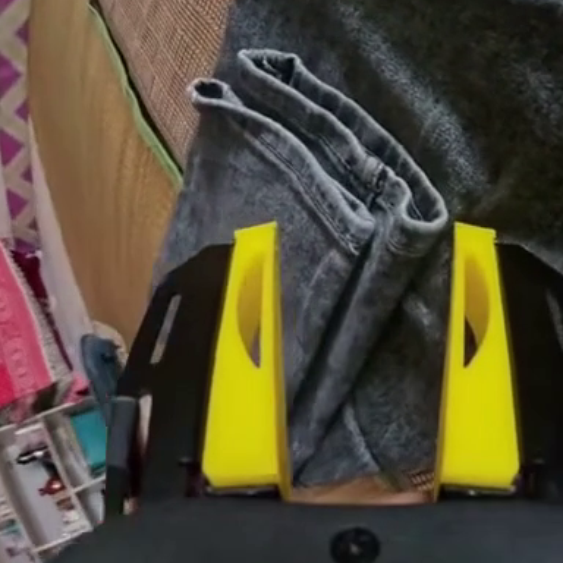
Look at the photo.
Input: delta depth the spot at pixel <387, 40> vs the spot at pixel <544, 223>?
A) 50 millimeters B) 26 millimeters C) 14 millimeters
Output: B
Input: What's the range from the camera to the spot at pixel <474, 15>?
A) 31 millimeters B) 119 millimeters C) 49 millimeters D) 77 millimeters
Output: B
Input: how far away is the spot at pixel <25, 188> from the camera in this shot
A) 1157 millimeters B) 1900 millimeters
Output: B
